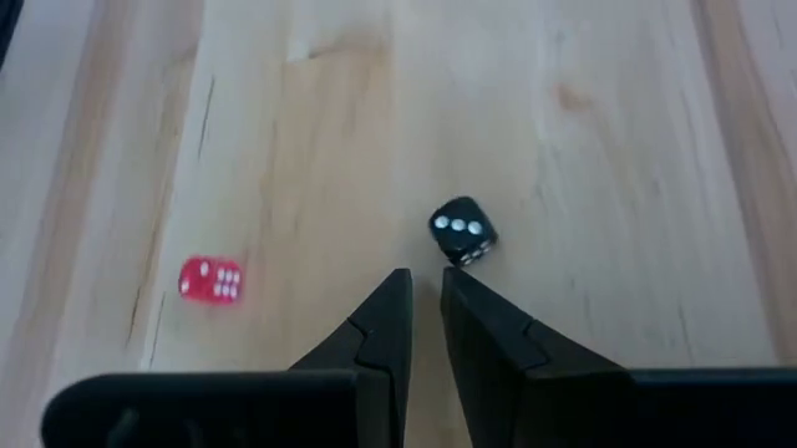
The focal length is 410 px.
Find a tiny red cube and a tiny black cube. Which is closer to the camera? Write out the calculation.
Tiny red cube: at (208, 280), depth ~ 12.7 cm
Tiny black cube: at (463, 232), depth ~ 10.3 cm
Depths: 10.3 < 12.7
Answer: tiny black cube
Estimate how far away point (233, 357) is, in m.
0.13
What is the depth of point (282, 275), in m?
0.13
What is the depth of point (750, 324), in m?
0.09
